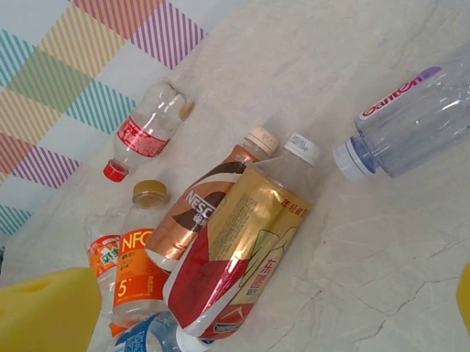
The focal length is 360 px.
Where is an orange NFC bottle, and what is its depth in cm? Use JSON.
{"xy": [140, 280], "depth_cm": 34.8}
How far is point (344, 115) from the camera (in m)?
0.34
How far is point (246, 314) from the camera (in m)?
0.31
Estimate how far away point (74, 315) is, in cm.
8.3
